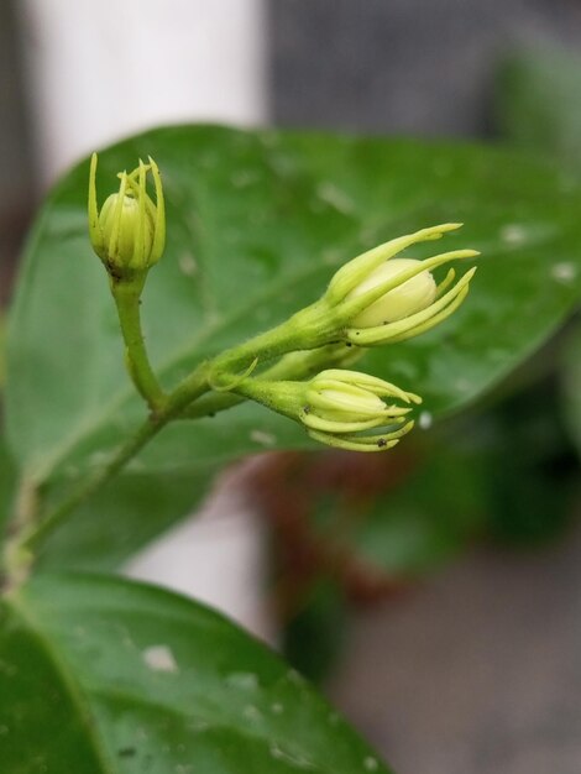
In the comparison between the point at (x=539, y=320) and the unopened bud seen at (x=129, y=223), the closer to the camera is the unopened bud seen at (x=129, y=223).
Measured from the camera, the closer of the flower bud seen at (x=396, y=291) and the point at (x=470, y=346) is the flower bud seen at (x=396, y=291).
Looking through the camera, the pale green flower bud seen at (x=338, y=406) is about 15 cm away.
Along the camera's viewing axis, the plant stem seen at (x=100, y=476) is 17 cm out.
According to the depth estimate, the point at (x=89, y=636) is 19 cm from the camera.
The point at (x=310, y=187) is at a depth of 22 cm.
